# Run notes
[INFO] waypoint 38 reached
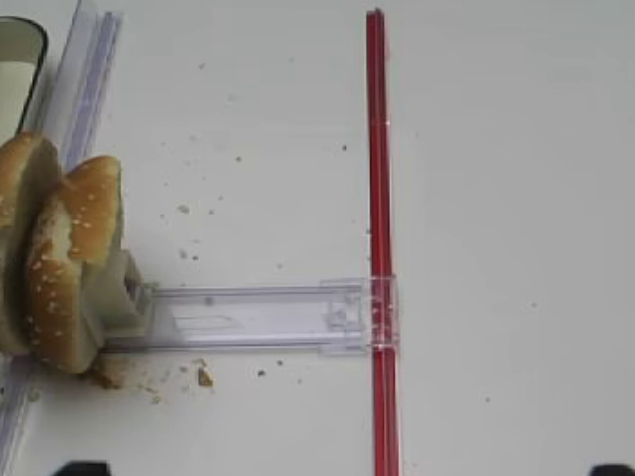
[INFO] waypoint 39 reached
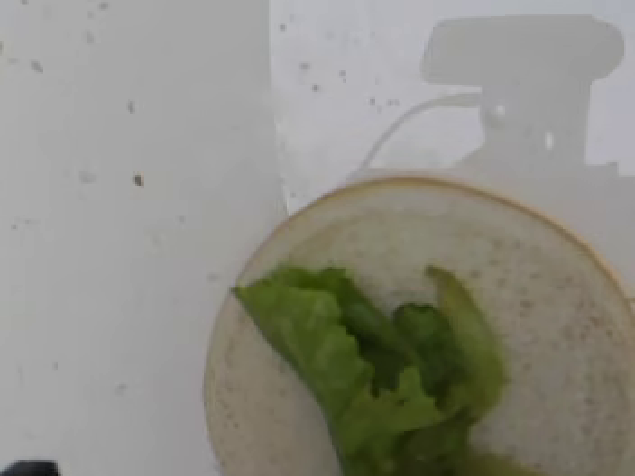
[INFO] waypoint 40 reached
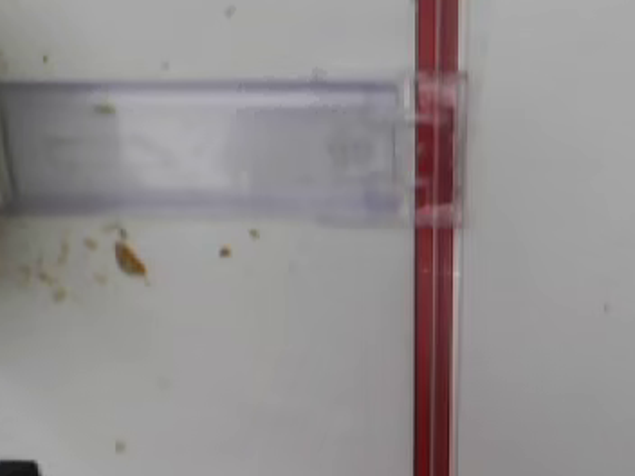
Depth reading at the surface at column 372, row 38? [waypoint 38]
The camera is 0.538 meters from the surface at column 372, row 38.
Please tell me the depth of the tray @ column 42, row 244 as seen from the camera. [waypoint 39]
That's 0.218 meters.
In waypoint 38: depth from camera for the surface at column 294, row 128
About 0.492 meters.
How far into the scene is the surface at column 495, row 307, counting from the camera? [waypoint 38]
Close to 0.406 meters.
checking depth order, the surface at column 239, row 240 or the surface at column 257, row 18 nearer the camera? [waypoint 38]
The surface at column 239, row 240 is nearer.
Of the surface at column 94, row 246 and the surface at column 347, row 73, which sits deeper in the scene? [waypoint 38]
The surface at column 347, row 73 is further.
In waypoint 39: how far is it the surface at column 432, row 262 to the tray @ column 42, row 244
About 0.097 meters apart.
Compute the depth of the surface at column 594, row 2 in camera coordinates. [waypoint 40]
Roughly 0.207 meters.
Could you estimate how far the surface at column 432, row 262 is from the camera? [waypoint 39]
Roughly 0.184 meters.
